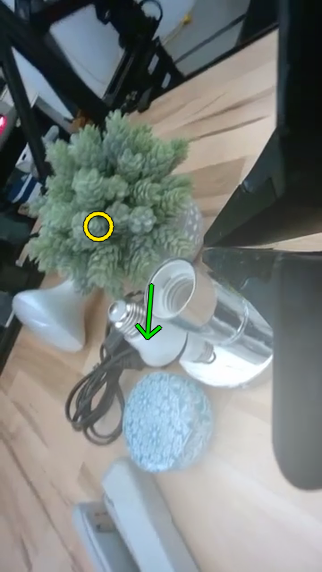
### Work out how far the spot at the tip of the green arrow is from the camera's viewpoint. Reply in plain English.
Maybe 19.3 cm.

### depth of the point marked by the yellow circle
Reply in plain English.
Looks like 19.7 cm.

